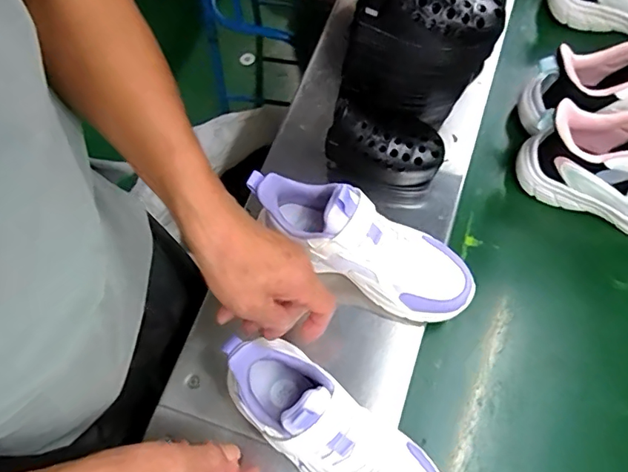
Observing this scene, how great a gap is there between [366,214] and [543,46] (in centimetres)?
48.2

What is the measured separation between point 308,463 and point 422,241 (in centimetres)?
23.6

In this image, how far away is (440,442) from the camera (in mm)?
495

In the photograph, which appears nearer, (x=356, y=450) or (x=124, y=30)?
(x=124, y=30)

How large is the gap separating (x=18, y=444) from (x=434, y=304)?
367mm

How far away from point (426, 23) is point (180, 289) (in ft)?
1.440

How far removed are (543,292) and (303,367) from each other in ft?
0.977

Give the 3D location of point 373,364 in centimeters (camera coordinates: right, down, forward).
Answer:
(6.3, 13.4, 51.2)

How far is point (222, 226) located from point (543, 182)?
39.0cm

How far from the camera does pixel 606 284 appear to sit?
1.798ft

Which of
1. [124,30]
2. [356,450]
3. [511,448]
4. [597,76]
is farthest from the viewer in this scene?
[597,76]

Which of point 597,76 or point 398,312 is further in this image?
point 597,76

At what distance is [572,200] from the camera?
566 mm

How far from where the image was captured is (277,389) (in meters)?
0.475

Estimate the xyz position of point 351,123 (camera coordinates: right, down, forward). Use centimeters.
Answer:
(4.1, -11.5, 52.0)

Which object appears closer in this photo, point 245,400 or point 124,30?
point 124,30

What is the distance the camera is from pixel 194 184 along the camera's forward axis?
368 millimetres

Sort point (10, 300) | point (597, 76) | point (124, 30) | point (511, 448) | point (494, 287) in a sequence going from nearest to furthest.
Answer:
point (10, 300) < point (124, 30) < point (511, 448) < point (494, 287) < point (597, 76)

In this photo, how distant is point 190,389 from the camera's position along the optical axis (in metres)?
0.517

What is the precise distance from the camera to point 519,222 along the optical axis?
0.581 meters

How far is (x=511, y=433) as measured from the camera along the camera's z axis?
1.640 feet

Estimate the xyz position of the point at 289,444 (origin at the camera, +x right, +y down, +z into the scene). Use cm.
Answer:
(-1.8, 17.1, 40.4)

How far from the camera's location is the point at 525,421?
504 mm
